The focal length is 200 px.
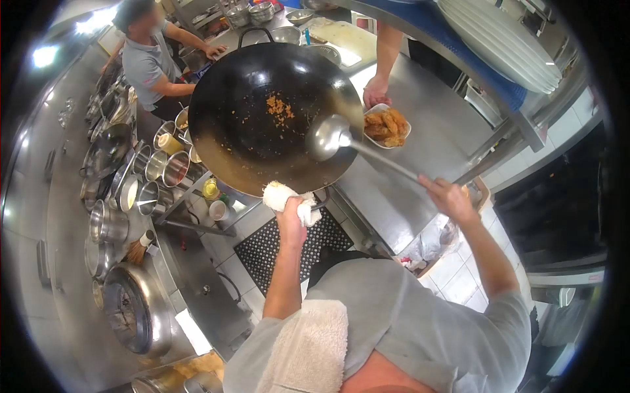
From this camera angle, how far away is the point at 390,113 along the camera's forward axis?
52.6 centimetres

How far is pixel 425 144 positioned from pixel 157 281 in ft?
4.181

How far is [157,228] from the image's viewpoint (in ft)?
2.383

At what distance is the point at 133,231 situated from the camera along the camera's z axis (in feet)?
2.408

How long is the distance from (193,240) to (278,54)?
1.015 meters

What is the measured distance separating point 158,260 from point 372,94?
1063mm

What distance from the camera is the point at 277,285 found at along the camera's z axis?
40.2cm

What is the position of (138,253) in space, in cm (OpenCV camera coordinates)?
(-82.0, 26.9, 70.8)

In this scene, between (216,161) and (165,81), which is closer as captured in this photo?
(216,161)

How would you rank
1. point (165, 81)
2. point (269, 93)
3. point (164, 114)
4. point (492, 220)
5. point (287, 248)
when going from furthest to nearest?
point (492, 220)
point (164, 114)
point (165, 81)
point (269, 93)
point (287, 248)

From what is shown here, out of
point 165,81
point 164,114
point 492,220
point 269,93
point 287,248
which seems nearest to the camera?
point 287,248

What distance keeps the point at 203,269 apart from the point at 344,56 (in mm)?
1220

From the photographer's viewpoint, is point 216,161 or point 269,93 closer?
point 216,161

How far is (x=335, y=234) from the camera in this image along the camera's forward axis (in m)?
1.325

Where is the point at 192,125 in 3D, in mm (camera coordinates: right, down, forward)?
(-269, -174, 402)

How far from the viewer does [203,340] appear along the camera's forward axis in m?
0.549

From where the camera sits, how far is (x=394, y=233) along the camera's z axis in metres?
0.532

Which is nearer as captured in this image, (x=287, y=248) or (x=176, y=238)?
(x=287, y=248)

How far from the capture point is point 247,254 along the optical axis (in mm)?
1383

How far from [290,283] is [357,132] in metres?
0.415

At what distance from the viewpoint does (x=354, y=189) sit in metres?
0.580

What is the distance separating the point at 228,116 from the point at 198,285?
0.758 m

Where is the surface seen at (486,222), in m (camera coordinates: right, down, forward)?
(1.477, 0.197, 1.131)
